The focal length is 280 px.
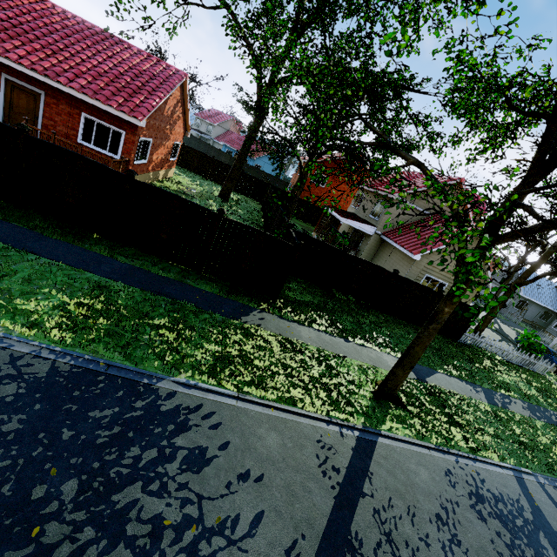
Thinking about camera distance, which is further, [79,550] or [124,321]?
[124,321]

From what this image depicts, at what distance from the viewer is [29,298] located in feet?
20.6

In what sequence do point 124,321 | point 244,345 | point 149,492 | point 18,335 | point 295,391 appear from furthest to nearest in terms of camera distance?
point 244,345 → point 295,391 → point 124,321 → point 18,335 → point 149,492

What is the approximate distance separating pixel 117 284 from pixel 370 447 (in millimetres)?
8009

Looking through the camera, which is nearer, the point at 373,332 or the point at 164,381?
the point at 164,381

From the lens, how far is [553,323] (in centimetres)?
3812

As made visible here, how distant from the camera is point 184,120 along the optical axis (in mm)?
21438

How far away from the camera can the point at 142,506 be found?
13.0 feet

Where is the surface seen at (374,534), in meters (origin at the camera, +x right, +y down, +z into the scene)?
(1.73, 4.61, 5.01)

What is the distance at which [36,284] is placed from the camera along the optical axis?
6691mm

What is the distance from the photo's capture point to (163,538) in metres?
3.77

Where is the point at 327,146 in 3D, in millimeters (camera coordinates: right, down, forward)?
(1190, -3190, 6738)

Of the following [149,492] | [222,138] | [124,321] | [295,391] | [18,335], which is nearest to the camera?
[149,492]

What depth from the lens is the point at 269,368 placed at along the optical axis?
7672mm

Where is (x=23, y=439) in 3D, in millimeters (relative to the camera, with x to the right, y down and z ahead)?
(-3715, 2348, 4051)

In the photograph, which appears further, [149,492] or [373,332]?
[373,332]

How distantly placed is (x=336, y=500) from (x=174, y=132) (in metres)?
22.5

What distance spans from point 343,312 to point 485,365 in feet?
30.5

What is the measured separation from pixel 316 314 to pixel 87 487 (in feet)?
29.0

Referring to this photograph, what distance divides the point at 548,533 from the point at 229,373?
8756 mm

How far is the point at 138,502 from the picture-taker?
157 inches

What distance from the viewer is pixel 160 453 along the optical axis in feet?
15.3

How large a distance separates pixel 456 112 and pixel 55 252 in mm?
24630
